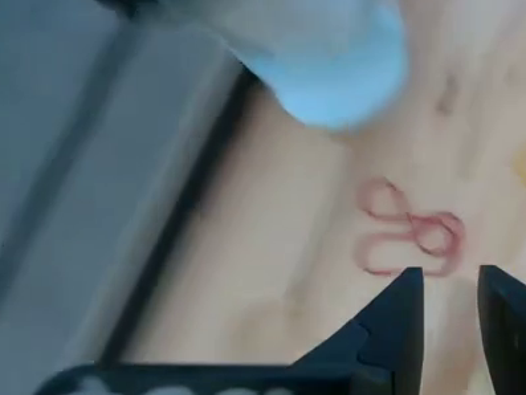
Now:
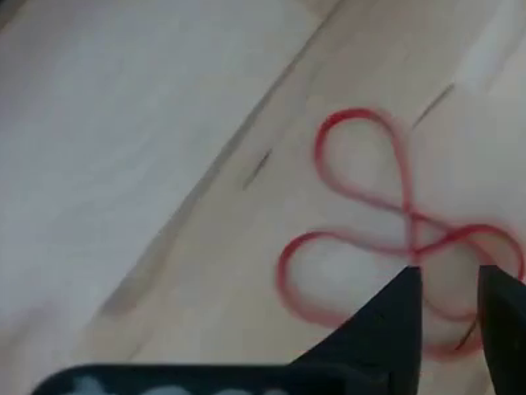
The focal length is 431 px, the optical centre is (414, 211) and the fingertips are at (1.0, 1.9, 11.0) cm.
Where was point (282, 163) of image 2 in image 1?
[347, 212]
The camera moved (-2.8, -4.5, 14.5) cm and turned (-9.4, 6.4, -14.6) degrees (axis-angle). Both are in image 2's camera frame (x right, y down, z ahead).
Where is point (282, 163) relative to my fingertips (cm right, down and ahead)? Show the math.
In image 1: (347, 212)
Lens distortion: small
With the camera's turn undone = (347, 212) rotated by (9.4, -6.4, 14.6) degrees = (307, 116)
Parallax in y = 116 - 163 = -47 px
Pixels from centre = 116 - 211 = -95 px
Depth = (focal length * move down - pixels from centre * move ahead) / parallax = (431 * (-4.5) - (-95) * 14.5) / (-47) = (-1939.5 - (-1377.5)) / (-47) = -562 / (-47) = 12.0 cm
Right of the camera = (x - centre x) * depth / focal length = (282 - 414) * 12.0 / 431 = -3.7 cm
Down from the camera = (y - centre y) * depth / focal length = (163 - 211) * 12.0 / 431 = -1.3 cm
Offset = (right, down, depth) - fingertips = (-3.7, -1.3, 12.0) - (1.0, 1.9, 11.0) = (-4.7, -3.2, 1.0) cm
Between the fingers? no
